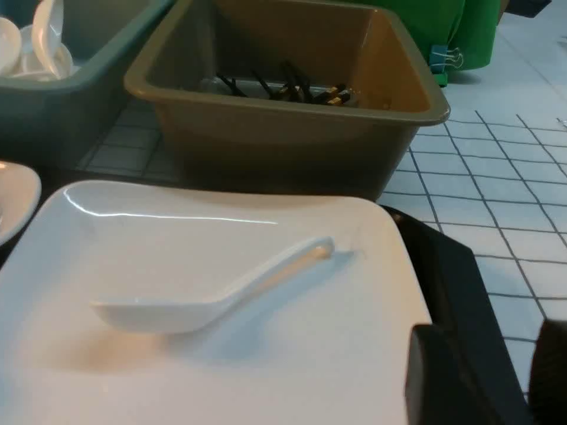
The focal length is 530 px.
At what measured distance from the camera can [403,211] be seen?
43.0cm

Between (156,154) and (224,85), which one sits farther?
(224,85)

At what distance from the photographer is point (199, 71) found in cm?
57.2

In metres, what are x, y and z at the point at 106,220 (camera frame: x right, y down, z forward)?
(-0.118, 0.005, 0.360)

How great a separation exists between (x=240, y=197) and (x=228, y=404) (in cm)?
16.8

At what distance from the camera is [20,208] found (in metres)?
0.347

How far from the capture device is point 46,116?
0.376 m

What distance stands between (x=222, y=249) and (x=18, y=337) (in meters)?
0.125

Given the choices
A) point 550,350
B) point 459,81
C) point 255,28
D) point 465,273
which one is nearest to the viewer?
point 550,350

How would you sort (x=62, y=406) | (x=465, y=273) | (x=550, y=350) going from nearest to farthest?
(x=550, y=350), (x=62, y=406), (x=465, y=273)

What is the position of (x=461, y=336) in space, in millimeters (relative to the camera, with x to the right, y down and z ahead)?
(96, 67, 285)

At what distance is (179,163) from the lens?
410mm

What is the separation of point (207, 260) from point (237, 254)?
2.0 cm

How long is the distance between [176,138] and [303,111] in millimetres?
96

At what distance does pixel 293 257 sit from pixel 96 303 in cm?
12.1

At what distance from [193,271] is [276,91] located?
329 mm

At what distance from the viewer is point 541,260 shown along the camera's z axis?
0.392 m

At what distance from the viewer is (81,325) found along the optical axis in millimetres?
289

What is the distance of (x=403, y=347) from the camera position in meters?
0.287

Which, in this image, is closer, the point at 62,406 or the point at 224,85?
the point at 62,406

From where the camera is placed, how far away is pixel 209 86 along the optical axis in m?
0.609

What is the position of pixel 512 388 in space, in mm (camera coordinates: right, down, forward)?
(111, 86, 257)

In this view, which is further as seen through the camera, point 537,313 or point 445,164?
point 445,164
